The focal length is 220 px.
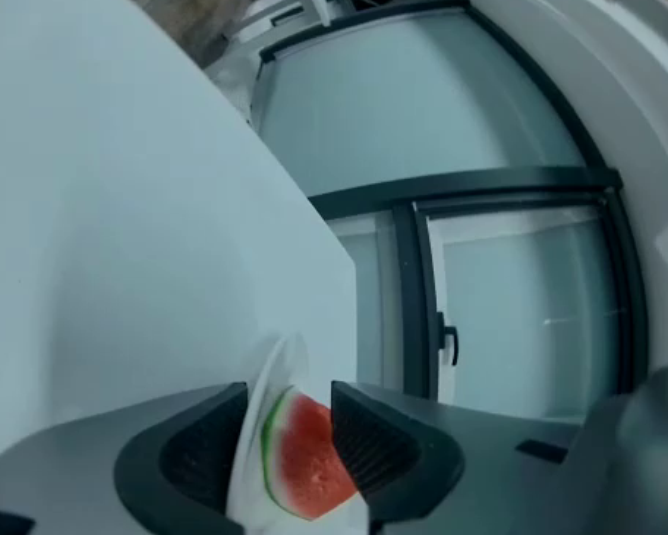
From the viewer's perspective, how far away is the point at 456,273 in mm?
755

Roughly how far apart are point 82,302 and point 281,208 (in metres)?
0.180

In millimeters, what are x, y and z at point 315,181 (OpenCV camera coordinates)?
(-80, -424, 1044)

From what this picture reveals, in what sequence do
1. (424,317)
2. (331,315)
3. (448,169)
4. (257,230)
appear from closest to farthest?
(257,230) → (331,315) → (424,317) → (448,169)

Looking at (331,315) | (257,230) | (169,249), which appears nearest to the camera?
(169,249)

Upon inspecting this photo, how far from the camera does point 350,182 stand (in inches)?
38.46

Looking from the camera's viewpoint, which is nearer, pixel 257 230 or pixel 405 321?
pixel 257 230

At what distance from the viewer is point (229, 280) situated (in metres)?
0.126

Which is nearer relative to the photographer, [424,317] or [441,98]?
[424,317]

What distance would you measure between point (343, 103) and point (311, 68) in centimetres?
58.9

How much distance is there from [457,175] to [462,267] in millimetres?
316

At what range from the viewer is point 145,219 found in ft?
0.249

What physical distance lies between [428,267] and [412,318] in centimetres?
17.6

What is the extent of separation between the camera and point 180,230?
95 millimetres

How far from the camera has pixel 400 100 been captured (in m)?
1.007

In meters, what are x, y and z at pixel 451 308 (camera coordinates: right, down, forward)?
(0.407, 0.137, 0.734)

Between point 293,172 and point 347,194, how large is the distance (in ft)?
1.426

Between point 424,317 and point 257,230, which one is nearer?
point 257,230

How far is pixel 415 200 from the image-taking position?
765 mm

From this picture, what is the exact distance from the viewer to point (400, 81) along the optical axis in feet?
3.400

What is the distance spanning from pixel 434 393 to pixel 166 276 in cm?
78.4

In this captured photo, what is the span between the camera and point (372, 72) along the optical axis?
3.656 feet

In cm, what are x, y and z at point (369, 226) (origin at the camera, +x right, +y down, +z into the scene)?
(14.6, -16.4, 89.3)
